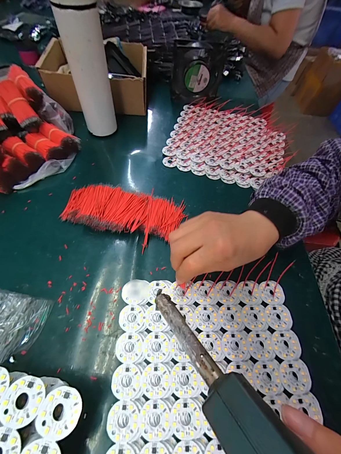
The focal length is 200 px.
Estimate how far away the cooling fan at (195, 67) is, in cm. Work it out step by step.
Edges: (185, 40), (185, 103)
Actual span ≈ 16.0 cm
Span in the image = 103 − 40 = 63 px
Distance = focal length × actual span ÷ span in the image = 200 × 16.0 ÷ 63 = 50.8 cm
